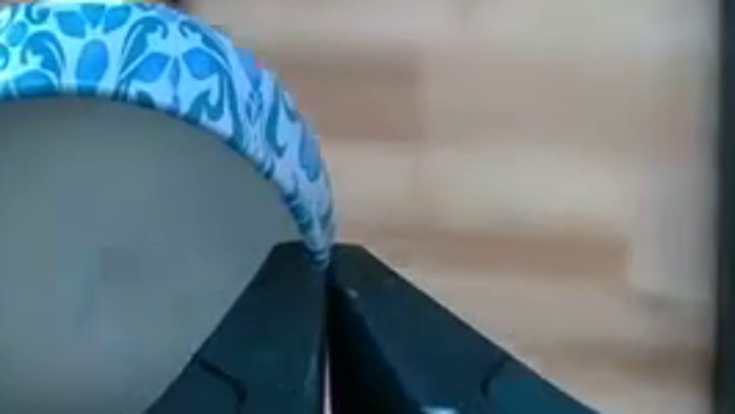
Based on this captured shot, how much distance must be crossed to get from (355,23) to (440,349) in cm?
28.2

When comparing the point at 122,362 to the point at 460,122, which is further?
the point at 460,122

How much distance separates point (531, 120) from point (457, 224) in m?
0.047

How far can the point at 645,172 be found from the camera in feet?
1.067

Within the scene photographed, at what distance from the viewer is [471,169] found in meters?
0.335

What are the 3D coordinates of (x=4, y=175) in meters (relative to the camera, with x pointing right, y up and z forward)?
(-0.045, 0.004, 0.106)

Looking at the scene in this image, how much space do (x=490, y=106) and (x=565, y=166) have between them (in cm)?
3.4

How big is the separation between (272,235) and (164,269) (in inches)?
0.64

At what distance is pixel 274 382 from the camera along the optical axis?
0.232ft

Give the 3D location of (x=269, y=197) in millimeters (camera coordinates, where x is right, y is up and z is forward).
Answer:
(-12, 1, 107)

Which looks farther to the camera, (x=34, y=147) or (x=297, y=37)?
(x=297, y=37)

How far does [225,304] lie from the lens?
11.6 cm

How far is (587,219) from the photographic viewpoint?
32.7cm

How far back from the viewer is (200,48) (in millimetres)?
98

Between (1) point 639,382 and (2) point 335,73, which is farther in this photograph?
(2) point 335,73

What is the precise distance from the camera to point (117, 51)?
0.093 m

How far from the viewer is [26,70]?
0.295ft

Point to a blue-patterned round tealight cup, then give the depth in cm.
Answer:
(73,224), 11.2 cm
